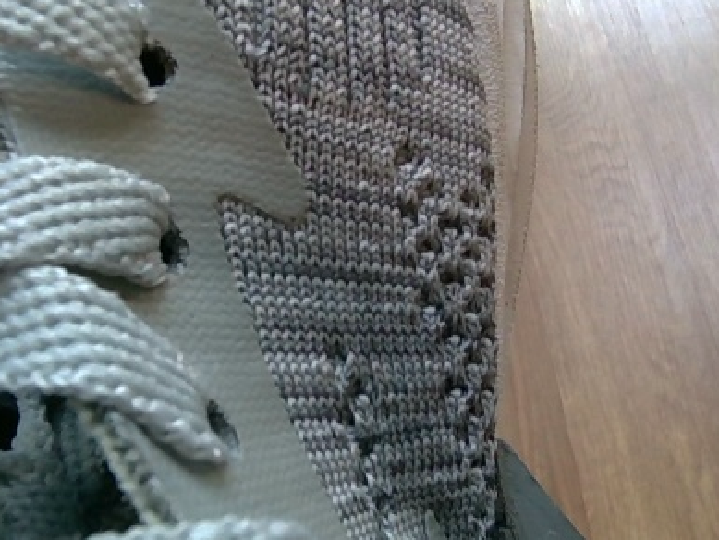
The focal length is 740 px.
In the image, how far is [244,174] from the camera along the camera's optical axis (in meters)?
0.07

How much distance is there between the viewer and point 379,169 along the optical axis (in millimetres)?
80

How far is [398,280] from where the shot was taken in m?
0.08

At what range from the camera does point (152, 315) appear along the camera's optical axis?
2.54 inches

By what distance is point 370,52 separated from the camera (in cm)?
8.3

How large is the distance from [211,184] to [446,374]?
0.03m

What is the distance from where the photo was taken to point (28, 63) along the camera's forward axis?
0.215 feet

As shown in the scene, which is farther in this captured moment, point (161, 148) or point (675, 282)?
point (675, 282)

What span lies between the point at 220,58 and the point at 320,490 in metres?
0.04

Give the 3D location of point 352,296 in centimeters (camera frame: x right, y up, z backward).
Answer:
(-0.1, -0.3, -7.7)

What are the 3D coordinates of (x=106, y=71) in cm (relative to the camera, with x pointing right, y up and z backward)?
(-2.2, 1.8, -6.7)

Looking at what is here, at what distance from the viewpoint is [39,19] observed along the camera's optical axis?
65 millimetres

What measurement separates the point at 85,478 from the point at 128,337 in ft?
0.04

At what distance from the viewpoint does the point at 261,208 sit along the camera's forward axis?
7.3cm

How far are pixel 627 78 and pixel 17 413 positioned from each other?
57.7 centimetres

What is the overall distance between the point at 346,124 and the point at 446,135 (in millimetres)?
14

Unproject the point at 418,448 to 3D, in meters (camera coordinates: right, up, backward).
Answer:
(0.006, -0.019, -0.079)

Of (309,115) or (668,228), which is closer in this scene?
(309,115)

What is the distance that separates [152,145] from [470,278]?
38 mm

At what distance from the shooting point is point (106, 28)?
0.07 metres

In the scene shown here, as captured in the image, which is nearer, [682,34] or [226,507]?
[226,507]
